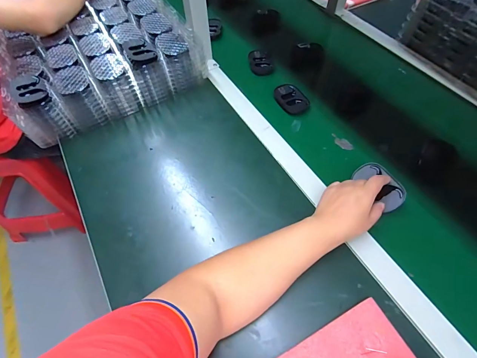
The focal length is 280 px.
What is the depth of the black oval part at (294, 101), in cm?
62.0
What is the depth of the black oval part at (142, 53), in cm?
57.6
